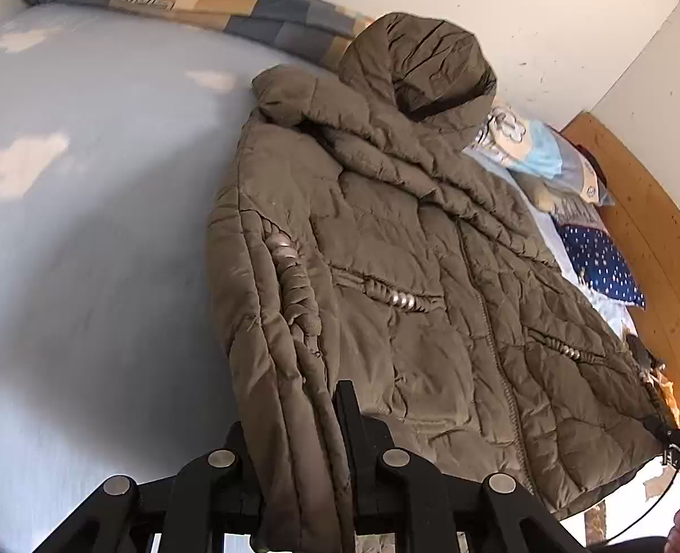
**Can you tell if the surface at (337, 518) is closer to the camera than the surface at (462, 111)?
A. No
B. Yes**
B.

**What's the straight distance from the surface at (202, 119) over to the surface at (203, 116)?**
0.2 inches

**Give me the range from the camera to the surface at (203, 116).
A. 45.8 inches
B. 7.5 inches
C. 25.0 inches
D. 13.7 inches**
D.

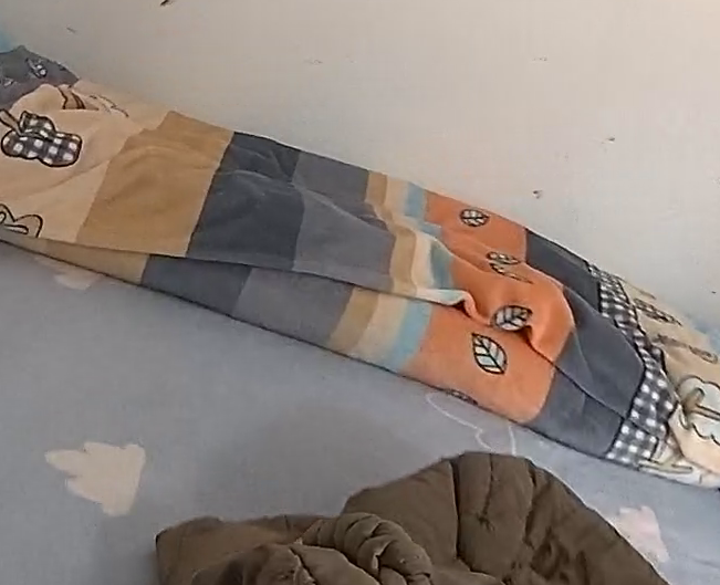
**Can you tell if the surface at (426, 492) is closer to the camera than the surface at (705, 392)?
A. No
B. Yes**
B.

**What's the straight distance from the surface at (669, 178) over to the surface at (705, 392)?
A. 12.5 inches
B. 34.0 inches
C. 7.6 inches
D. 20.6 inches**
D.

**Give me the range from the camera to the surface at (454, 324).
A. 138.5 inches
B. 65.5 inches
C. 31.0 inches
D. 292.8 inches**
C.

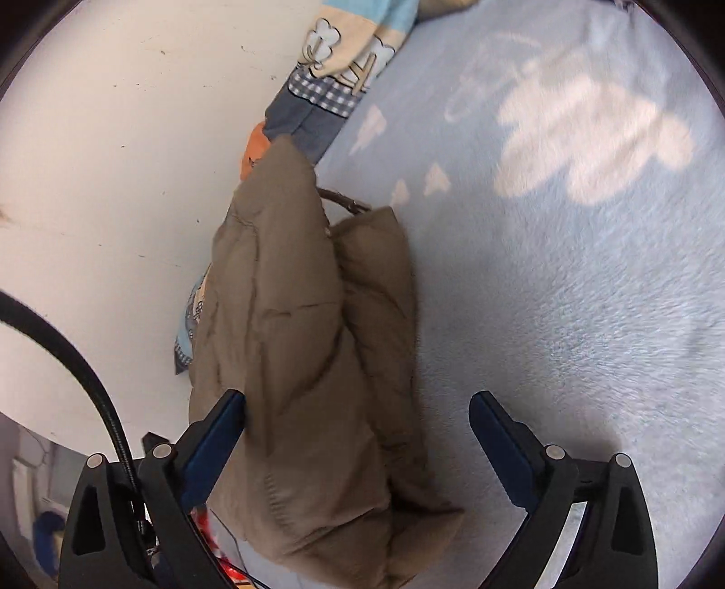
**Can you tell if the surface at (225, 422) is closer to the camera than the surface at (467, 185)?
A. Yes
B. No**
A.

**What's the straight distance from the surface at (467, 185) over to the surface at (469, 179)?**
0.2 inches

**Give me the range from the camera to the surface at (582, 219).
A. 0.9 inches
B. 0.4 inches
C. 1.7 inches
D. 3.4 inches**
D.

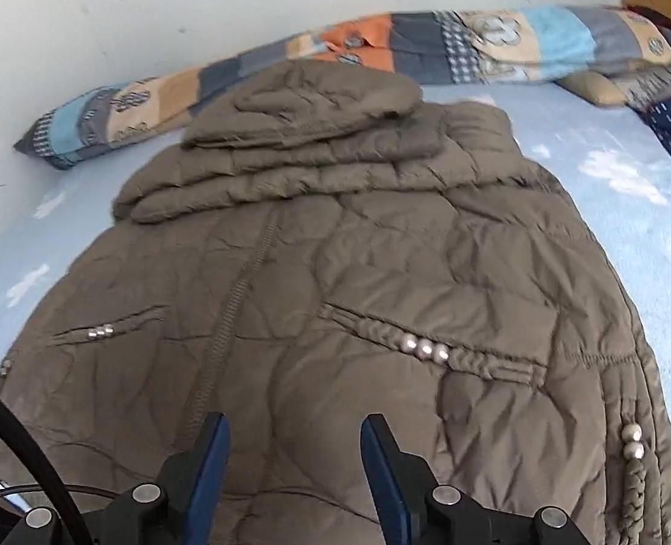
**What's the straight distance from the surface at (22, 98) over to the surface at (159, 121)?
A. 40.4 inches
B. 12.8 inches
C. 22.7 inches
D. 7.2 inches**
C.

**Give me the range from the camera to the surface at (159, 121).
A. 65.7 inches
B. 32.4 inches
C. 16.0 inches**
B.

